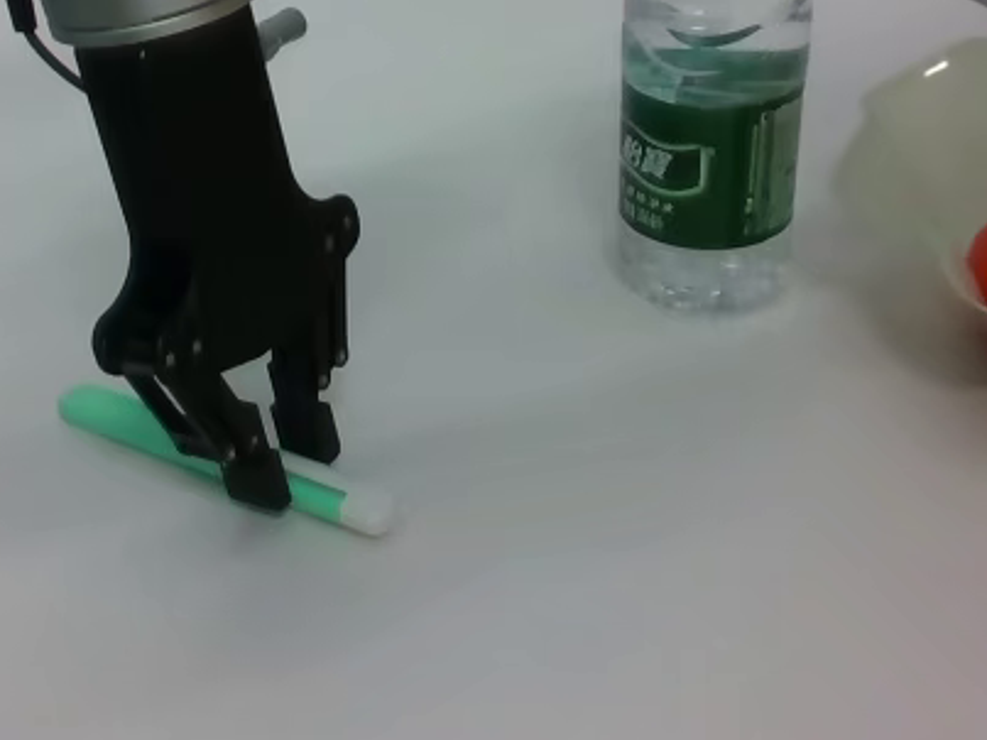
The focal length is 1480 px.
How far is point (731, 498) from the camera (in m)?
0.43
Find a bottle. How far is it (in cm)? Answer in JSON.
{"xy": [721, 3], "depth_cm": 45.9}
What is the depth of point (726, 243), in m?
0.49
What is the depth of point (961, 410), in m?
0.46
